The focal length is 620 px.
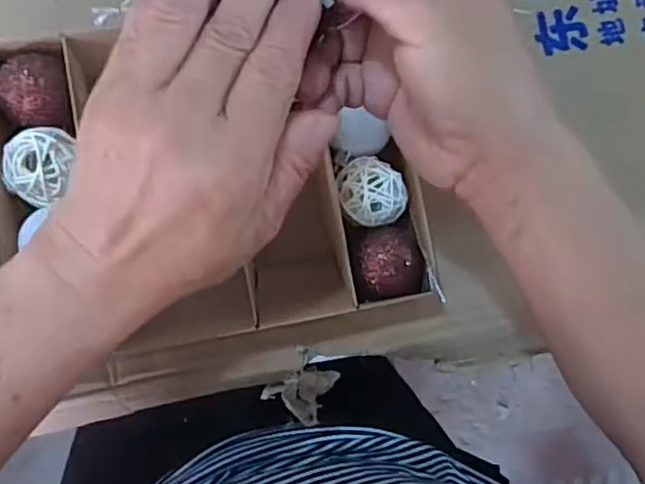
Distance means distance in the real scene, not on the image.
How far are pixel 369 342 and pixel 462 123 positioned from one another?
0.525 ft

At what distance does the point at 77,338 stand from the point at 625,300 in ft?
0.711

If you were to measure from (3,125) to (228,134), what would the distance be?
171 millimetres

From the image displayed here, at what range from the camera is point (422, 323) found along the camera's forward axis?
35.6cm

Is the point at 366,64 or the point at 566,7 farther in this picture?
the point at 566,7

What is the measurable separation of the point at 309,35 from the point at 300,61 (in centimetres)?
1.2

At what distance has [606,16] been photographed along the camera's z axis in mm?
380

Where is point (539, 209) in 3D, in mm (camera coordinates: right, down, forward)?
(84, -12, 235)

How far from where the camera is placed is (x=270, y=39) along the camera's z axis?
0.725 feet

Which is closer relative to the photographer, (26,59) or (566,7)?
(26,59)

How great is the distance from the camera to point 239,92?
21.4 centimetres

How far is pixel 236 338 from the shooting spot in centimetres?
34.9

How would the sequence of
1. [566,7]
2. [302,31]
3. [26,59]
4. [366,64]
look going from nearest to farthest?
[302,31], [366,64], [26,59], [566,7]

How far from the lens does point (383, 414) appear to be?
58.1cm

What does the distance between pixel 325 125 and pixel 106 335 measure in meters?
0.114

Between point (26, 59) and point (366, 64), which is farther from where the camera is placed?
point (26, 59)

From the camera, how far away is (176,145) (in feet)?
0.673

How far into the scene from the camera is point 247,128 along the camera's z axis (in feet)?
0.691

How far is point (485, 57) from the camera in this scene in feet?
0.724

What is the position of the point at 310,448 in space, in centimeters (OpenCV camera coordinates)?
(-0.6, 13.2, 39.8)

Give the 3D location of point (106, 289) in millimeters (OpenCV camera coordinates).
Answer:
(-78, 17, 233)

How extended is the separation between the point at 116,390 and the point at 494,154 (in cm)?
23.6

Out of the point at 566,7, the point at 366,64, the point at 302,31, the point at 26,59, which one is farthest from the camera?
the point at 566,7
